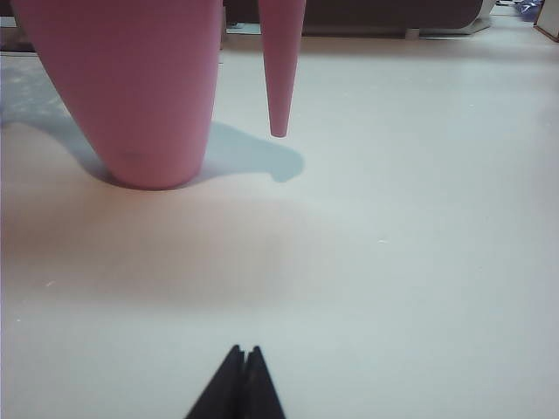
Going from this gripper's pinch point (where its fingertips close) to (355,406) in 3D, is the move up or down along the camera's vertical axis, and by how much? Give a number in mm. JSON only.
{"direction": "down", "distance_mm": 64}

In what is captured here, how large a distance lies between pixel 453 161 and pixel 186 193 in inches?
10.13

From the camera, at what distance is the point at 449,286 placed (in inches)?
10.46

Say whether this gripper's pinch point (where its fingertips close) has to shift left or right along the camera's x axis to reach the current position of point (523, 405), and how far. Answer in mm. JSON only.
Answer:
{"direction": "right", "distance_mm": 132}

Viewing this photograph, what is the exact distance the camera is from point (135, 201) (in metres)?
0.336

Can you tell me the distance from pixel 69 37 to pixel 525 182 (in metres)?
0.373

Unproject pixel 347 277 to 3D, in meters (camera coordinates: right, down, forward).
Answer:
(0.043, 0.047, 0.271)

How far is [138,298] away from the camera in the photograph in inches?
10.08

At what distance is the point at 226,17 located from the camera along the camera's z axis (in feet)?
2.330

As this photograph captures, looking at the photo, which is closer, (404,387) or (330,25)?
(404,387)

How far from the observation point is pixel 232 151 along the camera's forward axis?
40.2 centimetres

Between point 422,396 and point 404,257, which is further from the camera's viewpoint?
point 404,257

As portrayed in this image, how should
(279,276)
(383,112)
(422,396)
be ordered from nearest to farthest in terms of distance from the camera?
(422,396) → (279,276) → (383,112)

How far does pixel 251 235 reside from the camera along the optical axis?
0.304 meters

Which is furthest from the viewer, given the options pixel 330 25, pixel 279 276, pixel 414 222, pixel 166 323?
pixel 330 25

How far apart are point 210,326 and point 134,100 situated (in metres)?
0.153

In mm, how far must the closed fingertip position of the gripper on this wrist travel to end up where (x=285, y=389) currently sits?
129

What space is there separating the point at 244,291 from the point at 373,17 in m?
0.611

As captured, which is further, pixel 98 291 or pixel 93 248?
pixel 93 248

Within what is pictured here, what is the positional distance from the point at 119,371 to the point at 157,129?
16.2cm

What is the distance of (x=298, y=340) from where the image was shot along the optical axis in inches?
9.17

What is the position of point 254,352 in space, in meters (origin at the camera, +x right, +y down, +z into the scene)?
(-0.017, 0.081, 0.224)

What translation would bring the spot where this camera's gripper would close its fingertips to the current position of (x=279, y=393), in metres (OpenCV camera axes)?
(0.006, 0.060, 0.113)

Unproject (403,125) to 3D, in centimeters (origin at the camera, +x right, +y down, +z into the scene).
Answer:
(13.4, -9.4, 45.0)

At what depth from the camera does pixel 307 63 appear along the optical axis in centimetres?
61.5

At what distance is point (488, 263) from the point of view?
283 mm

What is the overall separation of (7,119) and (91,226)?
0.816ft
